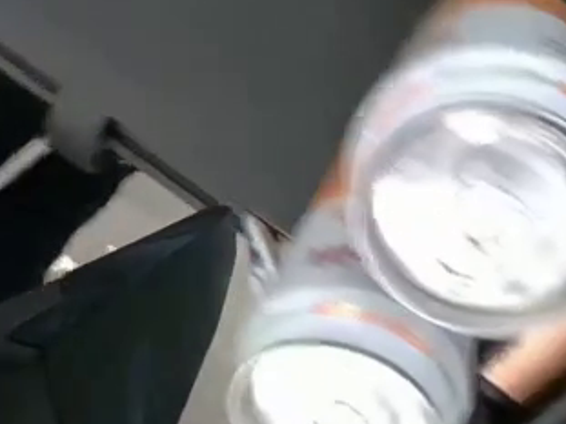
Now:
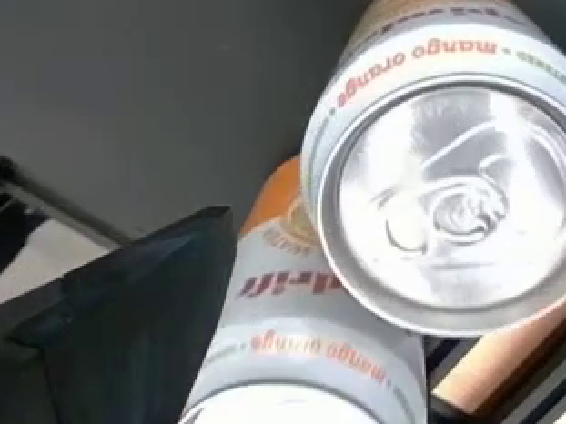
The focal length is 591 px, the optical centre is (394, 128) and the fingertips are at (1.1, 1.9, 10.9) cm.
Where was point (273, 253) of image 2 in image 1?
[338, 228]
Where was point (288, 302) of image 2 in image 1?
[348, 275]
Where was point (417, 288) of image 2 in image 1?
[444, 286]
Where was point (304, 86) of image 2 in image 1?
[380, 64]
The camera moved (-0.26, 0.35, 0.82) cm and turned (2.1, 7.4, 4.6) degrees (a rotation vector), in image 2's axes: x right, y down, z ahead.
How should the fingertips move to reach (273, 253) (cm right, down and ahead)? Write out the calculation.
Same point in image 1: (338, 228)
Lens distortion: small
Corrected for the turn = (338, 228) rotated by (-2.1, -7.4, -4.6) degrees = (268, 260)
Parallax in y = 260 - 253 = 7 px, too small to triangulate
Estimated depth ≈ 15.7 cm
Right of the camera = (x - centre x) * depth / focal length = (273 - 394) * 15.7 / 591 = -3.2 cm
Down from the camera = (y - centre y) * depth / focal length = (253 - 128) * 15.7 / 591 = 3.3 cm
From the fingertips = (right, down, depth) - fingertips = (-3.2, 3.3, 15.7) - (1.1, 1.9, 10.9) = (-4.3, 1.4, 4.8) cm
Between the fingers? no
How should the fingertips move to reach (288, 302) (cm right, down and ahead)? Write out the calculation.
Same point in image 1: (348, 275)
Lens distortion: small
Corrected for the turn = (348, 275) rotated by (-2.1, -7.4, -4.6) degrees = (282, 307)
Parallax in x = 282 - 288 = -6 px, too small to triangulate
Estimated depth ≈ 14.0 cm
Right of the camera = (x - centre x) * depth / focal length = (288 - 394) * 14.0 / 591 = -2.5 cm
Down from the camera = (y - centre y) * depth / focal length = (302 - 128) * 14.0 / 591 = 4.1 cm
From the fingertips = (right, down, depth) - fingertips = (-2.5, 4.1, 14.0) - (1.1, 1.9, 10.9) = (-3.6, 2.2, 3.1) cm
Between the fingers? no
